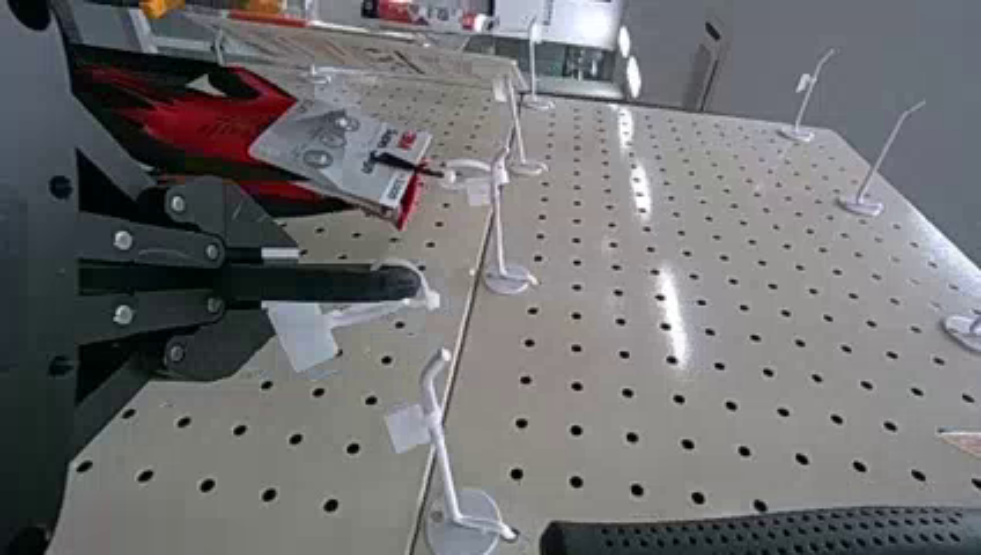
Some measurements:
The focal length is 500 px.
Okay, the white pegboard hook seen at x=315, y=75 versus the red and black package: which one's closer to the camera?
The red and black package

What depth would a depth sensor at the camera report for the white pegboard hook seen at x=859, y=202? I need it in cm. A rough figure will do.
47 cm

